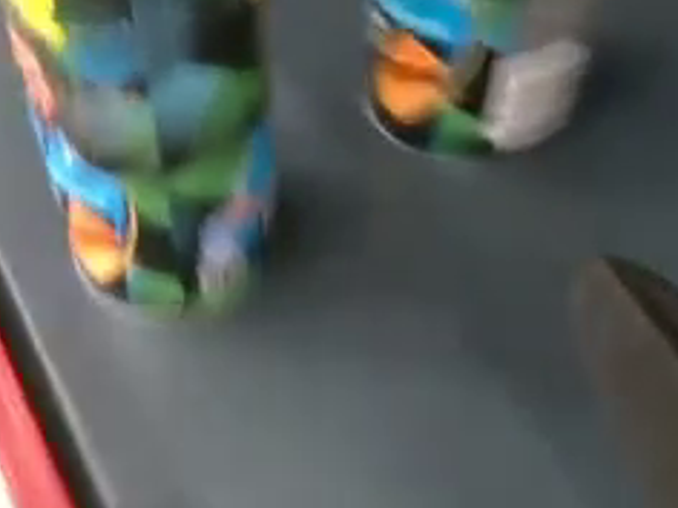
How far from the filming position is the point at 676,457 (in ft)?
0.349

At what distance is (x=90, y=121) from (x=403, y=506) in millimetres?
132

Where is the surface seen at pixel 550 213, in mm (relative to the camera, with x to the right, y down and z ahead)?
(64, -12, 315)

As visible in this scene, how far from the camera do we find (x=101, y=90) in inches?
8.35

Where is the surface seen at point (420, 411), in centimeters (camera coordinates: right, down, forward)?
(2.2, 4.6, 27.6)

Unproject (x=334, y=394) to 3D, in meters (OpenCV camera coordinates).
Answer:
(-0.002, 0.041, 0.278)

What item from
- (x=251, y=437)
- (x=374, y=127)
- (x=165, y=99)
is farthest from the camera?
(x=374, y=127)

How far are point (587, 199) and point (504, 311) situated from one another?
0.164ft

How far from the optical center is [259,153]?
257mm

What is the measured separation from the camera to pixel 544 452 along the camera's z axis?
0.270 meters

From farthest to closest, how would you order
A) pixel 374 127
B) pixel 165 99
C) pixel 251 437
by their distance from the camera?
1. pixel 374 127
2. pixel 251 437
3. pixel 165 99

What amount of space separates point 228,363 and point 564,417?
0.314 feet

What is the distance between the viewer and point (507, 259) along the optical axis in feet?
1.000

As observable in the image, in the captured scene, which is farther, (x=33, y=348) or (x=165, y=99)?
(x=33, y=348)

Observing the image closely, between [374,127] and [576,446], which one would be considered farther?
[374,127]

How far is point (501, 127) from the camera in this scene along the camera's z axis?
311mm

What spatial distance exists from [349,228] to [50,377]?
0.107 metres

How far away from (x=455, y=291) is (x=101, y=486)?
122mm

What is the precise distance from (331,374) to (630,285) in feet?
0.556

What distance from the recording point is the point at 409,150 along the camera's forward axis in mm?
329

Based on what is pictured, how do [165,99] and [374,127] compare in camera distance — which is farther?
[374,127]

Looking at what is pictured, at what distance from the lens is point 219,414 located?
0.274 m

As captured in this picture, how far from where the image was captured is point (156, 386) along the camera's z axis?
0.279 metres
